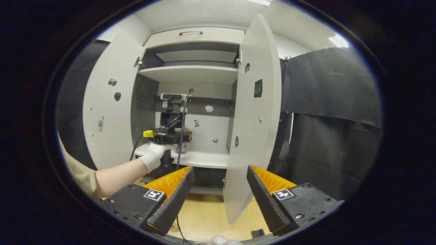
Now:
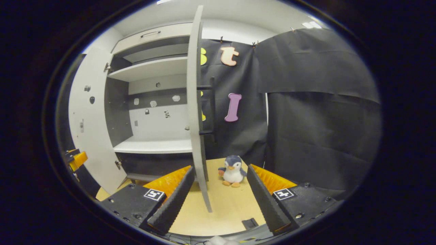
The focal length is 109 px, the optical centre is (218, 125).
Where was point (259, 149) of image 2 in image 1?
[278, 166]
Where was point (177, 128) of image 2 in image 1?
[204, 139]
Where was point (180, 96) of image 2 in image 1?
[213, 106]
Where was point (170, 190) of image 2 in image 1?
on the gripper
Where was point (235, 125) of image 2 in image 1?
hidden
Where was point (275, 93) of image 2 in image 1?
[303, 114]
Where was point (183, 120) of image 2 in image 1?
[212, 132]
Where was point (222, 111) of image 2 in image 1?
hidden
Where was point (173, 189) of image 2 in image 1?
on the gripper
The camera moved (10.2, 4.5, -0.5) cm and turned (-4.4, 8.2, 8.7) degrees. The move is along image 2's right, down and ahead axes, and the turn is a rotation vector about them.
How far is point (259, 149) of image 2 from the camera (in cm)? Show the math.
In image 1: (278, 166)
Lens distortion: too large to triangulate
Depth ≈ 113.8 cm
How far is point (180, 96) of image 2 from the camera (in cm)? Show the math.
In image 1: (213, 106)
Lens distortion: too large to triangulate
Depth ≈ 63.7 cm
